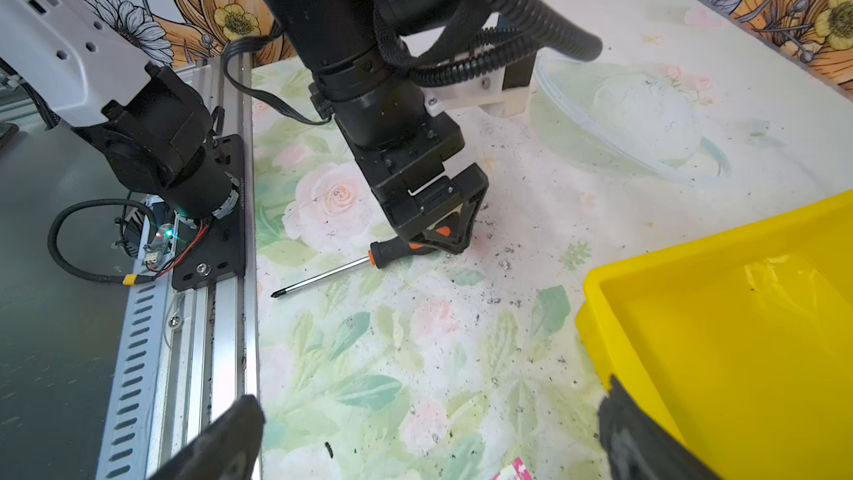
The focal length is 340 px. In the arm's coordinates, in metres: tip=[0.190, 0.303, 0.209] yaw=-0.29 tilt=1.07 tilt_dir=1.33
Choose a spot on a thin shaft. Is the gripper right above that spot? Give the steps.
Thin shaft: at (364, 259)
Going straight down, the gripper lands at: (453, 446)
Gap right in the image ≈ -0.083 m
Gap up in the image ≈ 0.150 m
Image right, in the arm's axes = (cos(yaw), sin(yaw)) = (cos(-0.29), sin(-0.29)) = (0.958, -0.286)
Image up, in the arm's axes = (-sin(yaw), cos(yaw)) = (0.286, 0.958)
Move = gap right · image right + gap up · image up = -0.083 · (0.958, -0.286) + 0.150 · (0.286, 0.958) = (-0.037, 0.167) m
Target = tip + move = (0.190, 0.303) + (-0.037, 0.167) = (0.153, 0.470) m
Length of the move = √((-0.037)² + 0.167²) = 0.171 m
Lined up (within 0.02 m)? 0.171 ≥ 0.02, so no
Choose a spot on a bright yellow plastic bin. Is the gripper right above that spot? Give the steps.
Bright yellow plastic bin: at (759, 332)
Going straight down, the gripper lands at: (453, 446)
Gap right in the image ≈ 0.252 m
Gap up in the image ≈ 0.069 m
Image right, in the arm's axes = (cos(yaw), sin(yaw)) = (cos(-0.29), sin(-0.29)) = (0.958, -0.286)
Image up, in the arm's axes = (-sin(yaw), cos(yaw)) = (0.286, 0.958)
Move = gap right · image right + gap up · image up = 0.252 · (0.958, -0.286) + 0.069 · (0.286, 0.958) = (0.261, -0.006) m
Target = tip + move = (0.190, 0.303) + (0.261, -0.006) = (0.451, 0.297) m
Length of the move = √(0.261² + (-0.006)²) = 0.261 m
Lined up (within 0.02 m)? 0.261 ≥ 0.02, so no
